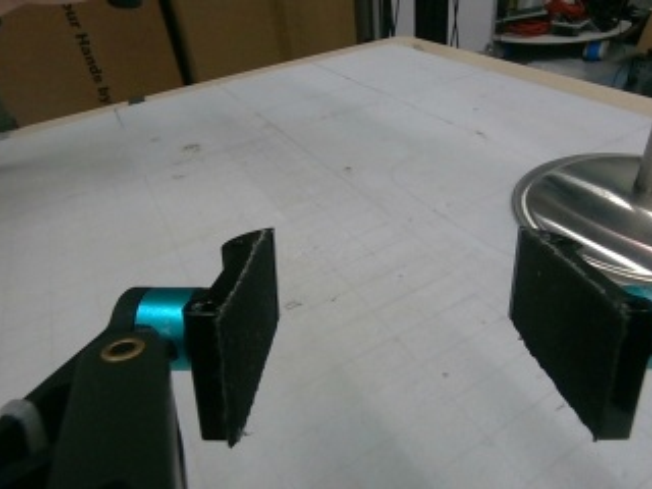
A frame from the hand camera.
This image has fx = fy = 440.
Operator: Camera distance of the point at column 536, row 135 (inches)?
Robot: I'd estimate 13.7 inches.
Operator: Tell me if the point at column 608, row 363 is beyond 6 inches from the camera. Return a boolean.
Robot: false
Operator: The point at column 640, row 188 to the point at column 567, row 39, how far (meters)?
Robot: approx 2.804 meters
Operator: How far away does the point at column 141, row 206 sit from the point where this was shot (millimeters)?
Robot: It's roughly 330 millimeters from the lens.
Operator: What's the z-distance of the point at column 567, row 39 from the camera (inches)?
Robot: I'd say 97.9 inches.
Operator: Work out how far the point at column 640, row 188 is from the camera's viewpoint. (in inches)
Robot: Around 9.6 inches.
